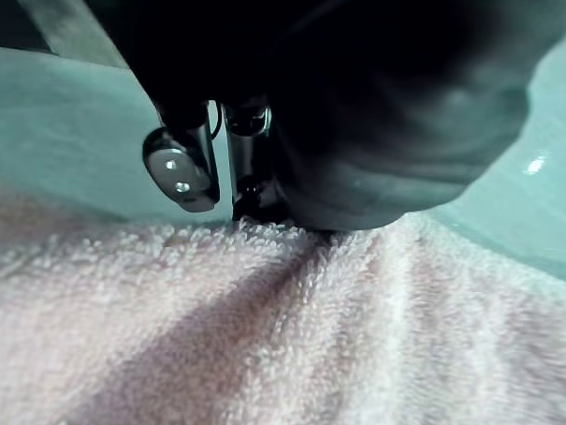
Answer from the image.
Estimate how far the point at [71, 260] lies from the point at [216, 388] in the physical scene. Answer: 61 mm
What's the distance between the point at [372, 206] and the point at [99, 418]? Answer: 102 mm
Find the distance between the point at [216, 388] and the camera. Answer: 87 mm
